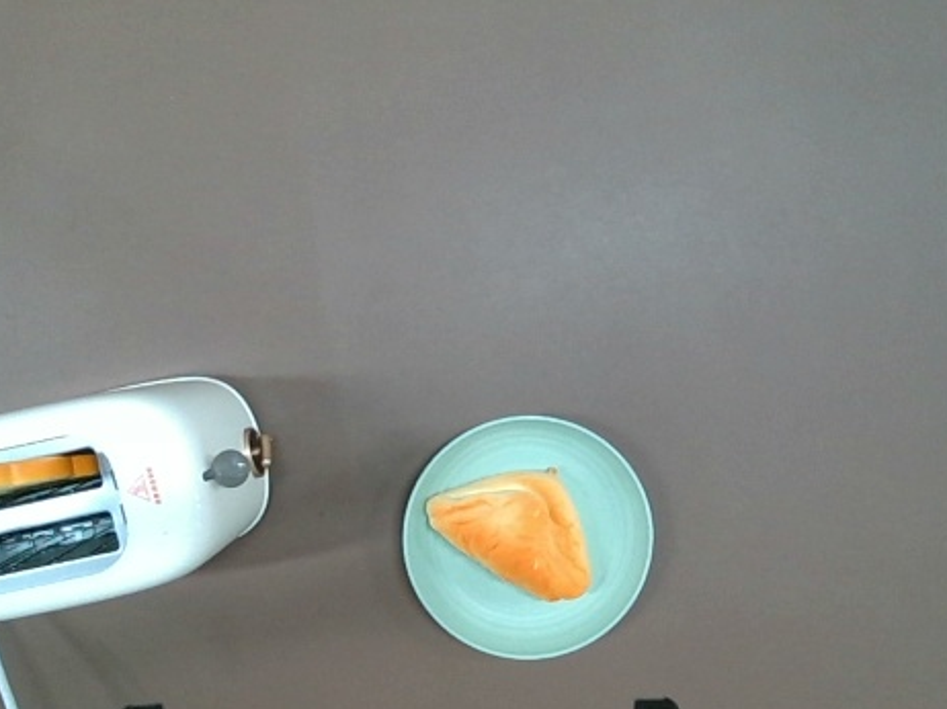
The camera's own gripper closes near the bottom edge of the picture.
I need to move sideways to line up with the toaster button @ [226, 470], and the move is 13.9 centimeters left.
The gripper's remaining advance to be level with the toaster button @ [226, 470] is 34.7 centimeters.
